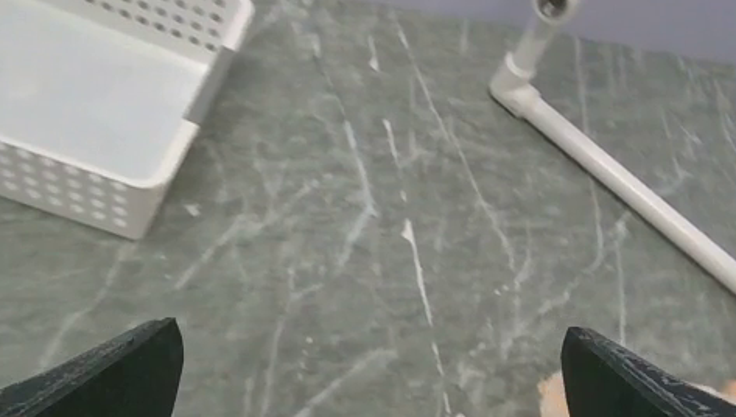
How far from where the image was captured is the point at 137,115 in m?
0.55

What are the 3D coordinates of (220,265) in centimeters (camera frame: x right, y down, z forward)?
(-10.9, 4.3, 50.4)

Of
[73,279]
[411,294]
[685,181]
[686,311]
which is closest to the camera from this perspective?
[73,279]

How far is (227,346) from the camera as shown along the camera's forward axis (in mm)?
471

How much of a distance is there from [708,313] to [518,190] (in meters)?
0.22

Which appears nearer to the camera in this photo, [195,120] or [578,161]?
[195,120]

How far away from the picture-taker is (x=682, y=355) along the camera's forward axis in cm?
59.2

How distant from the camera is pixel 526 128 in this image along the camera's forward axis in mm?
695

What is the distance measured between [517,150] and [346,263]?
237 millimetres

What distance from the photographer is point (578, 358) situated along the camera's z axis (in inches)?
5.25

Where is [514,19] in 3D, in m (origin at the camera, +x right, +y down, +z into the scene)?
(0.170, -0.217, 0.785)

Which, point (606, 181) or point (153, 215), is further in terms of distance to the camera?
point (606, 181)

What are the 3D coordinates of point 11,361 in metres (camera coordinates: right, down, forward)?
(-0.223, 0.097, 0.423)

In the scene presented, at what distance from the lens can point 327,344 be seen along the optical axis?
494 mm

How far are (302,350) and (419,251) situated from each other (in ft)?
0.46

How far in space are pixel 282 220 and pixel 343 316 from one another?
0.09 m

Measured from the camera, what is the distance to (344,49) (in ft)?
2.22

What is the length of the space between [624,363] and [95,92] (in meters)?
0.53

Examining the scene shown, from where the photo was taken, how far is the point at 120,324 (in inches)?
17.99

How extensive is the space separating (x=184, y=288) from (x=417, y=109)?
29.5 cm

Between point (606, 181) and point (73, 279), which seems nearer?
point (73, 279)

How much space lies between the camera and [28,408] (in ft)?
0.30

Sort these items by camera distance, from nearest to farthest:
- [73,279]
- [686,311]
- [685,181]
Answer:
1. [73,279]
2. [686,311]
3. [685,181]
